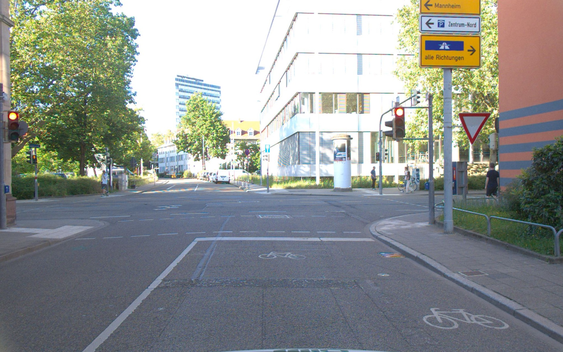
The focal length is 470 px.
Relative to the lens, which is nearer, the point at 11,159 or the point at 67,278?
the point at 67,278

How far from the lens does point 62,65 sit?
98.2 ft

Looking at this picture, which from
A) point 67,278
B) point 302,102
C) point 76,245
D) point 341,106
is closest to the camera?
point 67,278

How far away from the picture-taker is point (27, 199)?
3221 cm

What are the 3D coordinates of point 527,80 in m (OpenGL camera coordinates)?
(8.04, 2.92, -15.74)

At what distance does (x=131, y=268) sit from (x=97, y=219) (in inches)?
407

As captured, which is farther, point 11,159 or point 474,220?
point 11,159

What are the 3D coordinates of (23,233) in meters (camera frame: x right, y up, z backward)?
(-7.18, -1.57, -12.94)

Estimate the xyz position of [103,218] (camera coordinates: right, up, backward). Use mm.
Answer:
(-6739, -1599, -17460)

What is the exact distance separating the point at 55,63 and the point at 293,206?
21701 millimetres

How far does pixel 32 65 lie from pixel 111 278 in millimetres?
26016

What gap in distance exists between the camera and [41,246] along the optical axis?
10847mm

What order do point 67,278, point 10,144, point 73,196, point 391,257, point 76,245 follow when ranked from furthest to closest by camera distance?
point 73,196 → point 10,144 → point 76,245 → point 391,257 → point 67,278

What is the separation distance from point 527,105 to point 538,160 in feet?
24.3

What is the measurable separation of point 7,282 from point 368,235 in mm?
8021

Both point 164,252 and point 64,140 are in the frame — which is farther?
point 64,140

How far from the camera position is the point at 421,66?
35.6ft

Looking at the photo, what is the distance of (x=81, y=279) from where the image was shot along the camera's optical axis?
7329mm

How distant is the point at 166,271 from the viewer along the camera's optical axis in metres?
7.60

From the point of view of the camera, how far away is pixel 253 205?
21.5 meters

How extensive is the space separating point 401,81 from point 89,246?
113 feet

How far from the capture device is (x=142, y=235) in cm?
1243

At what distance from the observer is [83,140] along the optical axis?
140 ft
